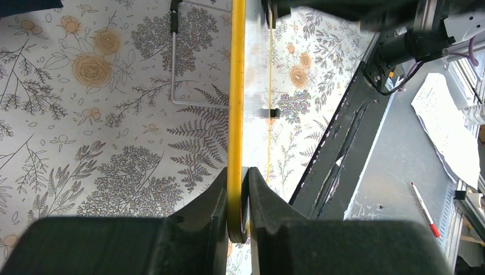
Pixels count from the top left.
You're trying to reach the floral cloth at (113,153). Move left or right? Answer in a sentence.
From the hand's current position, the floral cloth at (113,153) is to the left.
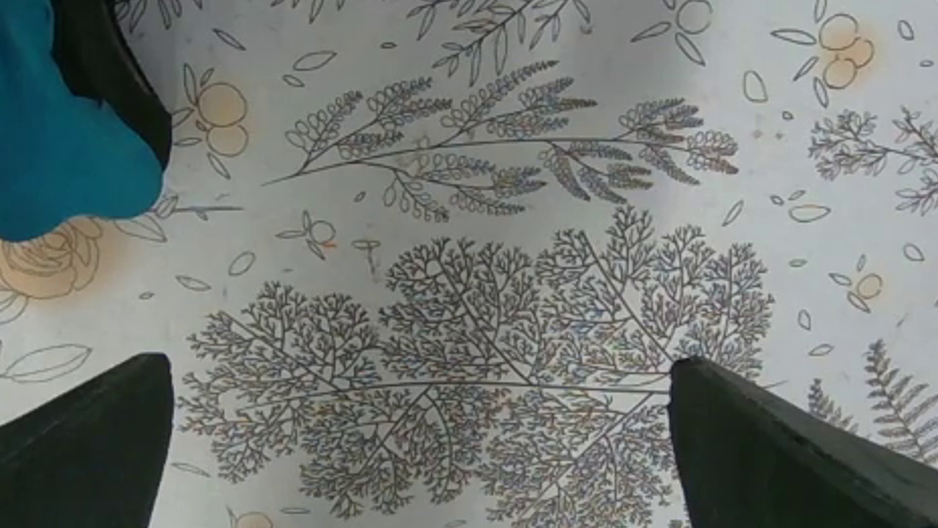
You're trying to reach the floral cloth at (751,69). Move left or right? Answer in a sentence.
From the hand's current position, the floral cloth at (751,69) is to the right.
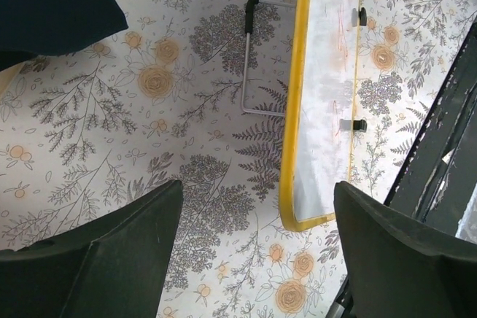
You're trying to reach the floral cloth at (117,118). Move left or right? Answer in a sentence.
From the hand's current position, the floral cloth at (117,118) is to the left.
